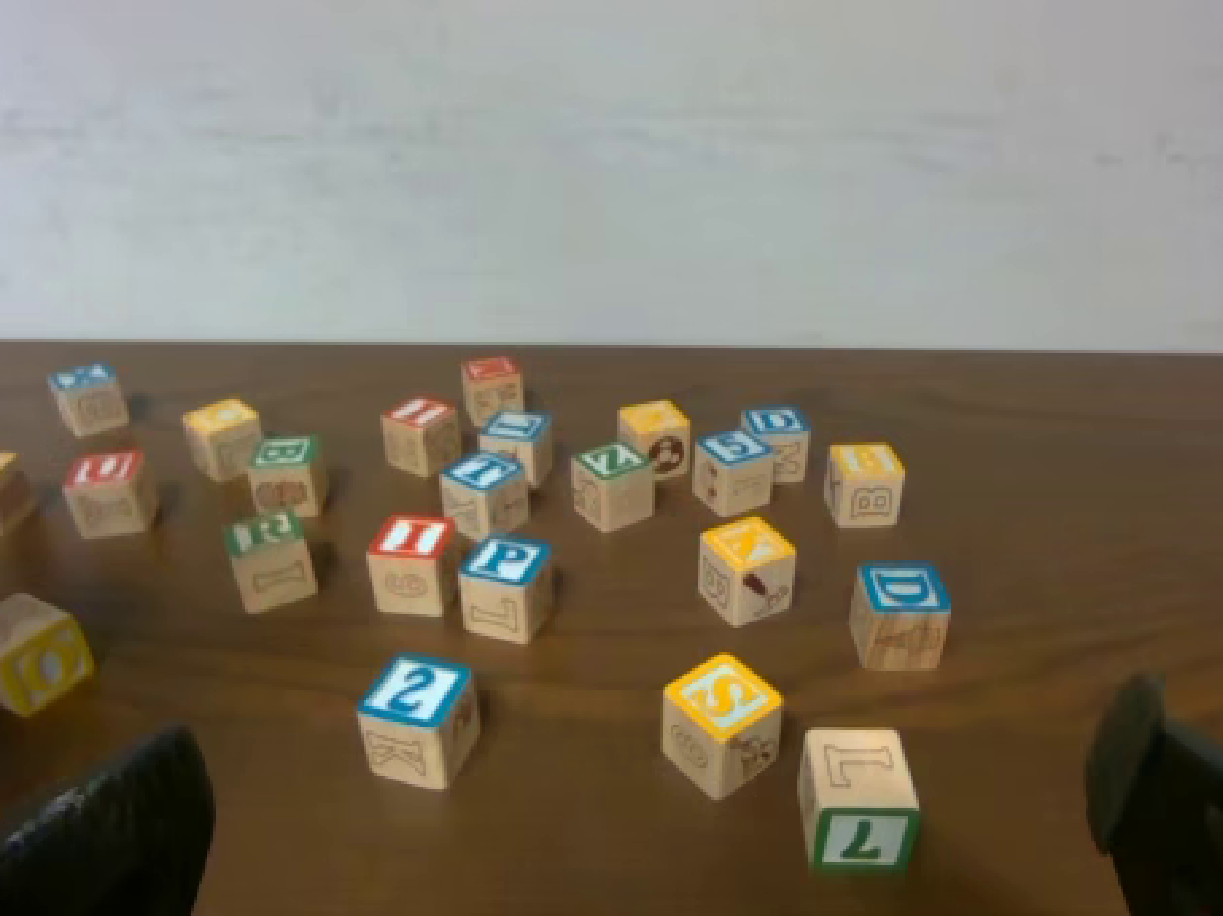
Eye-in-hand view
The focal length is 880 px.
Q1. I need to know whether the green-faced cube seen at column 610, row 470 is narrow enough for fingers that open to 5.8cm. Is it? Yes or no?
A1. yes

Q2. To get to the green-faced cube seen at column 610, row 470, does the yellow-faced cube seen at column 17, row 645 need to travel up or down in the frame?
A2. up

Q3. Across the image, toward the yellow-faced cube seen at column 17, row 645, which way does the green-faced cube seen at column 610, row 470 need to go? Left or right?
A3. left

